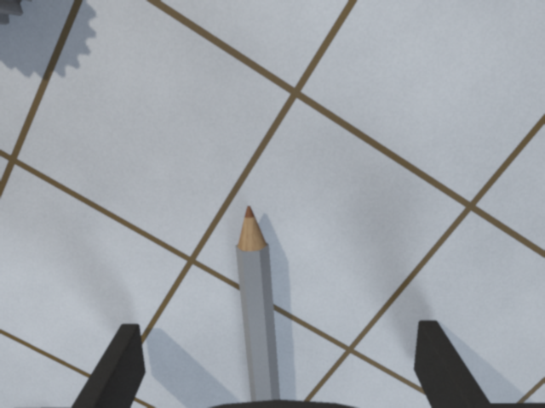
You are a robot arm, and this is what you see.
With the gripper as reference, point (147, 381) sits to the left.
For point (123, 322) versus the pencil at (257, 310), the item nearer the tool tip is the pencil at (257, 310).
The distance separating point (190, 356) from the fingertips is three centimetres.
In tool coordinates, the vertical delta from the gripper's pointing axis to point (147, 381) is two centimetres down.
